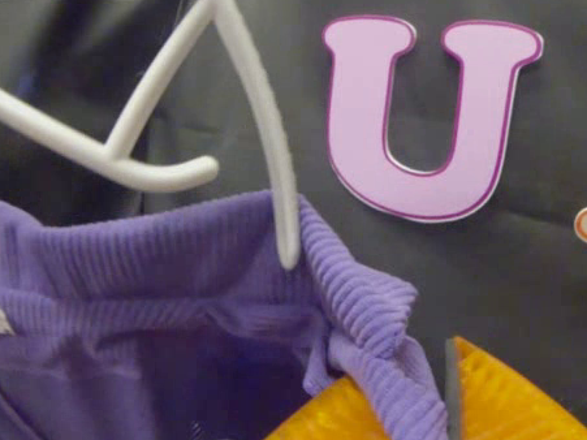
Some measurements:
How far is the spot at <488, 290> from the spot at <527, 137> in inches? A rough figure will do.
Answer: 9
How far is the spot at <542, 43> from the spot at <298, 38> in inches? A rough figure will do.
Answer: 14
How far is the spot at <326, 17> from the spot at <527, 438> in inches? A rough figure will do.
Answer: 23
the camera and the spot at <445, 238> more than 30 inches apart?
Answer: nope
So how far away from us is the spot at <542, 43> in this picture in inches? A rough figure will do.
Answer: 14
Of the two, the spot at <527, 137> and the spot at <298, 38>, which is closest to the camera?
Answer: spot at <527, 137>
is the spot at <488, 290> nearer to camera compared to the spot at <527, 438>
Answer: nope
At what distance from the camera does the spot at <326, 17> appear in inches? A rough figure will do.
Answer: 21
